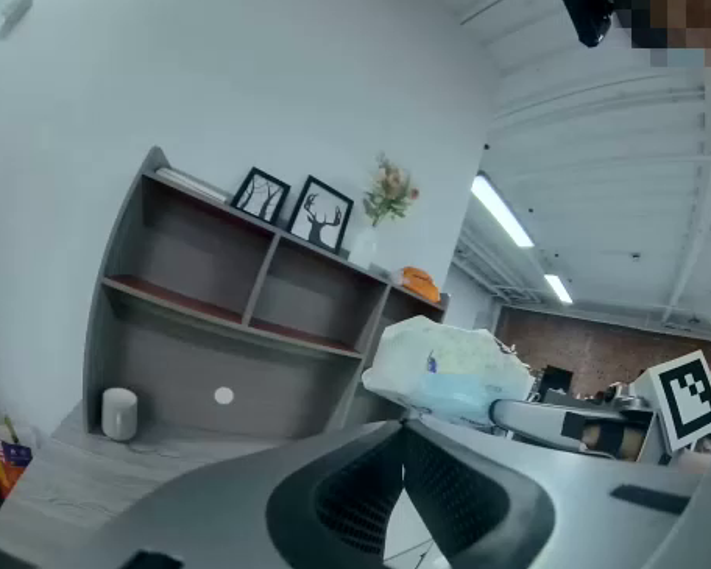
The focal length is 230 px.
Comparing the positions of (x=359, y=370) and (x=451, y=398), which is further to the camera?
(x=359, y=370)

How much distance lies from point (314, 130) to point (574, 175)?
7.565 feet

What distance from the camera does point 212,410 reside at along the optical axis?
56.6cm

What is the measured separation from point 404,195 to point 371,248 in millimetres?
172

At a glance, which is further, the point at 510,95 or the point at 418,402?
the point at 510,95

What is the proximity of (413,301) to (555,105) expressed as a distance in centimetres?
185.5

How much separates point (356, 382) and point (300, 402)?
0.665 feet

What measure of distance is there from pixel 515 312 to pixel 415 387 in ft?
18.497

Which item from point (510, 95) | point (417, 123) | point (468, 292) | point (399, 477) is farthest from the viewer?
point (468, 292)

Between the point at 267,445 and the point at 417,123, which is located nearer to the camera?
the point at 267,445

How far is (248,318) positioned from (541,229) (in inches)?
130.74

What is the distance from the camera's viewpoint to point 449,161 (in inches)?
35.91

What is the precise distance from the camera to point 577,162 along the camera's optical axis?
1354mm

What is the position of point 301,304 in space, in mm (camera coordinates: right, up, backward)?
(-152, -56, -671)

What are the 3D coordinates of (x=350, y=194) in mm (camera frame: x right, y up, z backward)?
(-22, 281, -718)

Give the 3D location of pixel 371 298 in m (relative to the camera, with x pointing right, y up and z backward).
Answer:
(0.047, -0.041, -0.686)

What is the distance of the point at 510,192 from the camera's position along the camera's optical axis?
85.62 inches

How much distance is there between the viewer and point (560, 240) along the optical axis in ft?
7.739

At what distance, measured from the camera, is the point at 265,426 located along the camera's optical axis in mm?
630

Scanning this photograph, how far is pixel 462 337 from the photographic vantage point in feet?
0.610

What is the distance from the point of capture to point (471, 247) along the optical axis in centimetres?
321.3

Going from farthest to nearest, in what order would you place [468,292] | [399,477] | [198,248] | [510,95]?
[468,292] > [510,95] > [198,248] > [399,477]

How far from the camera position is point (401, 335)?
197 mm
